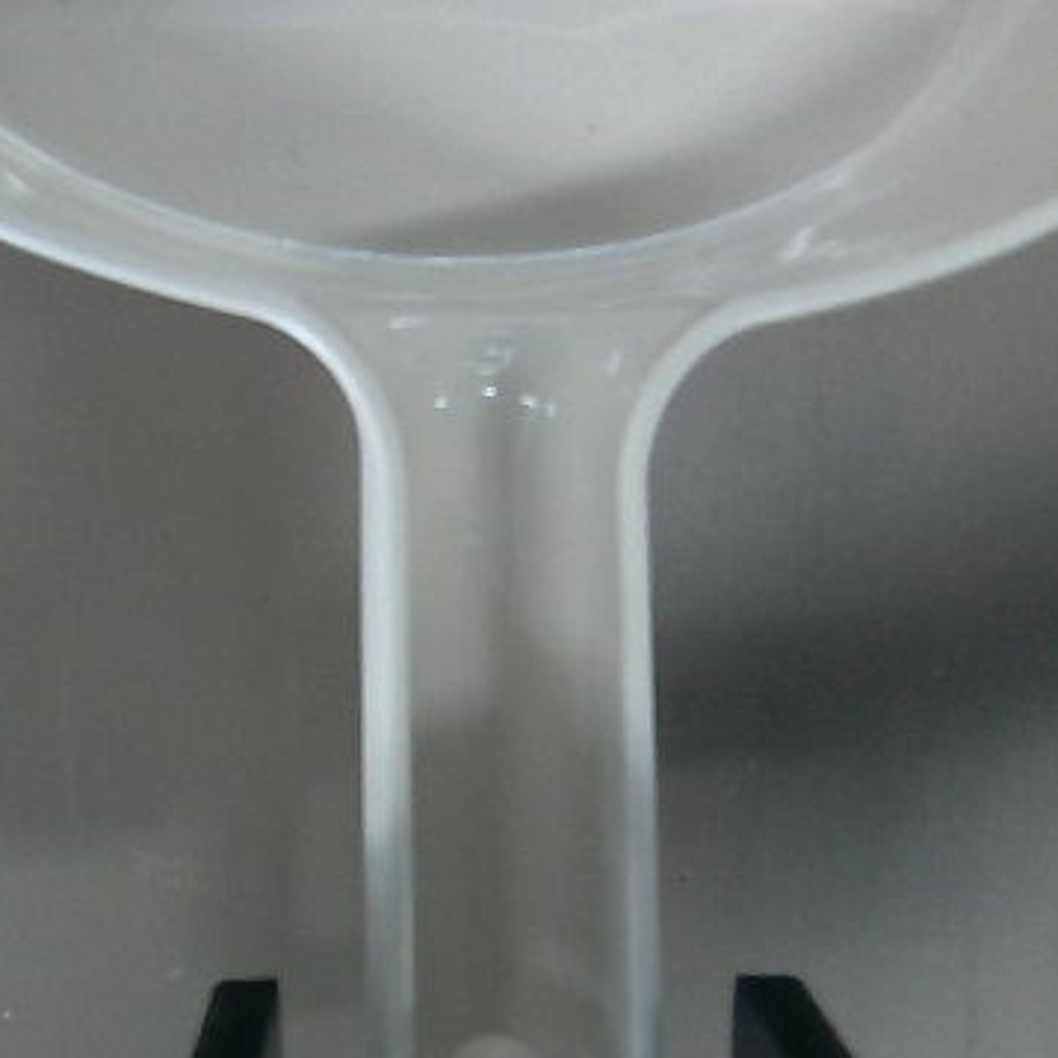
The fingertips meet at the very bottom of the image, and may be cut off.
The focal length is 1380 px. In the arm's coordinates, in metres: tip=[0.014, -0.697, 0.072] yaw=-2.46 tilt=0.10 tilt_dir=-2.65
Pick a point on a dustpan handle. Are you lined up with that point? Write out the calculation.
Dustpan handle: pixel (506, 740)
Spot straight below the gripper: (509, 1036)
Gap right in the picture ≈ 0.002 m
Gap up in the picture ≈ 0.032 m
Picture right, in the arm's axes = (cos(yaw), sin(yaw)) = (cos(-2.46), sin(-2.46)) = (-0.777, -0.630)
Picture up, in the arm's axes = (-sin(yaw), cos(yaw)) = (0.630, -0.777)
Move = gap right * picture right + gap up * picture up = 0.002 * (-0.777, -0.630) + 0.032 * (0.630, -0.777) = (0.019, -0.026) m
New position = tip + move = (0.014, -0.697) + (0.019, -0.026) = (0.033, -0.723) m
Distance to move = sqrt(0.019^2 + (-0.026)^2) = 0.032 m
Lined up (within 0.02 m)? 0.032 >= 0.02, so no
